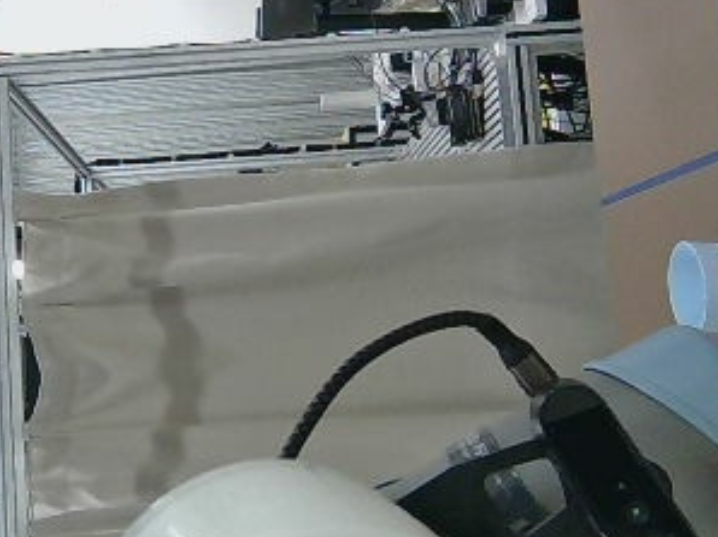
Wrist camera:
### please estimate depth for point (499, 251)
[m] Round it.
1.98

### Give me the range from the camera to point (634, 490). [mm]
361

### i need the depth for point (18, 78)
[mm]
2062

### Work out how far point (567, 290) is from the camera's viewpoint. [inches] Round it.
78

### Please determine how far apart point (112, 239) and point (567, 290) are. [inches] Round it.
32

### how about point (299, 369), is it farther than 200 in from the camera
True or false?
false

